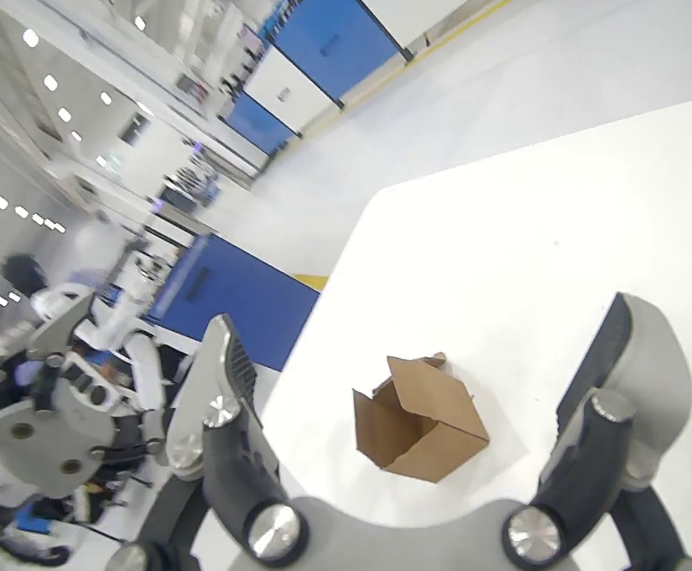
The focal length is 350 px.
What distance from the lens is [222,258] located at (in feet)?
5.016

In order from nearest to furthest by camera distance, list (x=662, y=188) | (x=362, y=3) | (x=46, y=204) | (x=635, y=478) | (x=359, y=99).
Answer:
(x=635, y=478), (x=662, y=188), (x=362, y=3), (x=359, y=99), (x=46, y=204)

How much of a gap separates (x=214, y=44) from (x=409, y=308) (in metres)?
6.551

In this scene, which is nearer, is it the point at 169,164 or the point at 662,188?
the point at 662,188

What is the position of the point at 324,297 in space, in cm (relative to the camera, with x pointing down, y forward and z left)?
(2.2, 78.5, 3.7)

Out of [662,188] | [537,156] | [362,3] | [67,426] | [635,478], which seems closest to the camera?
[635,478]

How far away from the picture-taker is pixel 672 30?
1.193 metres

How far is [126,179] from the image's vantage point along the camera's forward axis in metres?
6.002

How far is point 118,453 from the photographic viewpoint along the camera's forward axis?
27.0 centimetres

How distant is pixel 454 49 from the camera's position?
2.914 meters

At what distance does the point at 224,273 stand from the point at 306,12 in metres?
3.618

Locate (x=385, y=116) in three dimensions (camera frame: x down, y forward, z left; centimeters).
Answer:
(-162.6, 336.3, -40.6)

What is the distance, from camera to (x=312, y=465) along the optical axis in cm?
53.2

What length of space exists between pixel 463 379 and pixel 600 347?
0.341 metres

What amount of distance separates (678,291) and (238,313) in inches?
58.56

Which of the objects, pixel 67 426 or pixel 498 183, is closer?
pixel 67 426

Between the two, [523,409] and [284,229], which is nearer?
[523,409]

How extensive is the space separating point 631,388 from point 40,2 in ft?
20.681

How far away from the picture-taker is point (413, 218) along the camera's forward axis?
0.664 meters

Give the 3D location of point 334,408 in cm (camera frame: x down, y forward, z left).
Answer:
(19.1, 55.9, 1.3)

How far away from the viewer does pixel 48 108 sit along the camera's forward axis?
564.0cm

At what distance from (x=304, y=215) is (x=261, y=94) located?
2715 millimetres

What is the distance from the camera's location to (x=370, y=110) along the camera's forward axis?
3.837 meters
